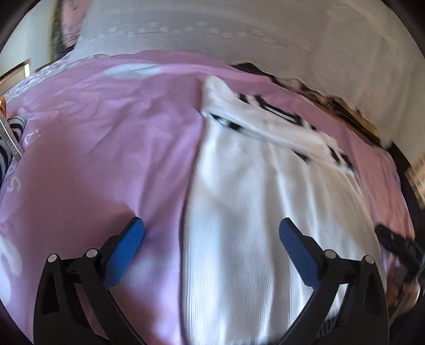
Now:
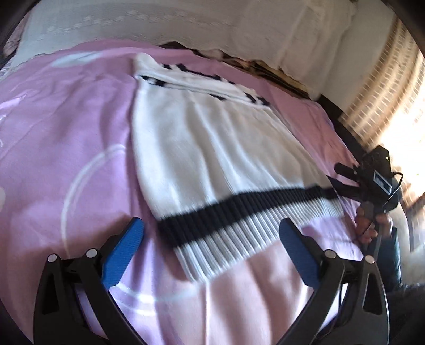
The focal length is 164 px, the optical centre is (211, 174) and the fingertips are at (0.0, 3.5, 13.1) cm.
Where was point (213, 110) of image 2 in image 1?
[297, 184]
